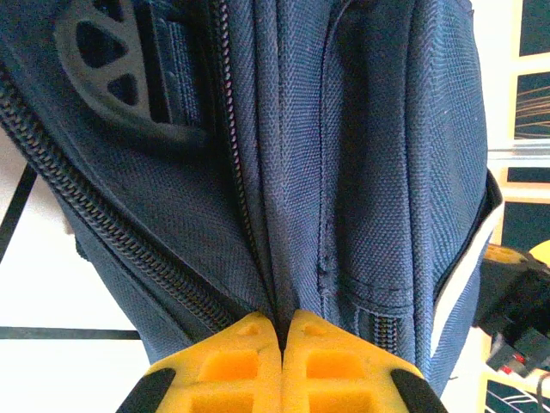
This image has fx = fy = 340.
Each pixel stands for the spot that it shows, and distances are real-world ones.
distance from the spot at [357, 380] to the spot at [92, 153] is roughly 7.6 centimeters
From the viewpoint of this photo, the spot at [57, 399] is 11.9 centimeters away.
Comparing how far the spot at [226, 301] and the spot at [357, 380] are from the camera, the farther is the spot at [226, 301].
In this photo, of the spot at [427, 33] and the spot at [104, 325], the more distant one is the spot at [104, 325].
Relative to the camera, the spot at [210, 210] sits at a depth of 9.0 centimeters.
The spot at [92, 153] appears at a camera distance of 8.0 centimeters.
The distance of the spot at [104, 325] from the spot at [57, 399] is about 2.7 centimeters.
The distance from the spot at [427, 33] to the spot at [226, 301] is 8.6 centimeters.
